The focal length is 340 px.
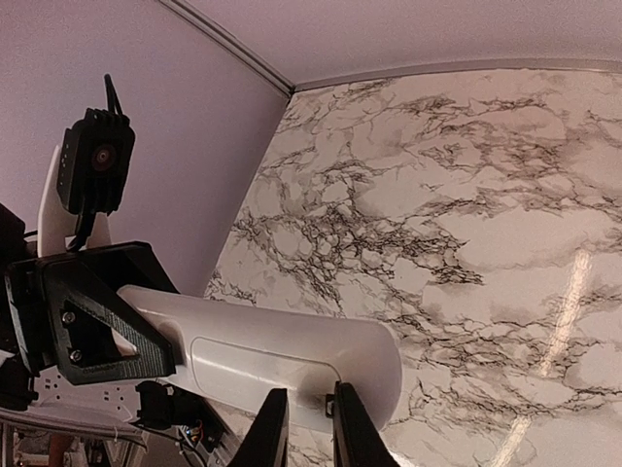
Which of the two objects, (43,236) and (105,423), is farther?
(105,423)

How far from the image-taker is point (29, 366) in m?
0.130

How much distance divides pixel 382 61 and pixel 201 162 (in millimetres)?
453

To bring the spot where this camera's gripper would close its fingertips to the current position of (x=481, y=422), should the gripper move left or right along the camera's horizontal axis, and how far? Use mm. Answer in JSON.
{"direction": "right", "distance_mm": 187}

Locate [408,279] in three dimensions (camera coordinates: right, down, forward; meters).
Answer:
(0.134, 0.062, 0.411)

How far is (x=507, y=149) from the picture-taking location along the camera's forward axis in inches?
14.49

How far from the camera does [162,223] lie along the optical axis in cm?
70.5

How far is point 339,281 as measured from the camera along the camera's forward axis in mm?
486

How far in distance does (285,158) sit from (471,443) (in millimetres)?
608

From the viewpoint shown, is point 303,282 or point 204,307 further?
point 303,282

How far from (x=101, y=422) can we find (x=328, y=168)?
0.830m

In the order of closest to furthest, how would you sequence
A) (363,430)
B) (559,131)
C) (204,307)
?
(363,430)
(204,307)
(559,131)

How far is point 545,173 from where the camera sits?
0.324 metres

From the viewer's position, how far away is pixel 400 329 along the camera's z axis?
392 millimetres

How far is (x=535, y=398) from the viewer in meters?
0.253

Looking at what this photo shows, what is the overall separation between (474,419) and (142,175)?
0.721 metres

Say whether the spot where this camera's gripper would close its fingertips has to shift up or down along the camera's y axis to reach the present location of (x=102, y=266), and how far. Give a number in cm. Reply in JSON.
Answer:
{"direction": "up", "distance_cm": 3.2}

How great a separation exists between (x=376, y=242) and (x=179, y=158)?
48.4cm

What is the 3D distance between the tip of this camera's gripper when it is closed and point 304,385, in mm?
5

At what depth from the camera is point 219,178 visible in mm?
774

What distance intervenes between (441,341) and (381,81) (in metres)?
0.471

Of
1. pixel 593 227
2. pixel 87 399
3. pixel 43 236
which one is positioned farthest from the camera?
pixel 87 399

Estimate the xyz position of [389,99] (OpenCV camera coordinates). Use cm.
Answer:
(15.2, -23.1, 54.8)

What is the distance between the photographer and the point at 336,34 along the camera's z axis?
561 millimetres

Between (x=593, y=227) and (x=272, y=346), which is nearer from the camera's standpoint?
(x=272, y=346)

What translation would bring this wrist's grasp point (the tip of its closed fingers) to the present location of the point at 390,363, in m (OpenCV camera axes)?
(0.025, -0.009, 0.004)

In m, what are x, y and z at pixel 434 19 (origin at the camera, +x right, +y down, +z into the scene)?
(0.204, -0.326, 0.421)
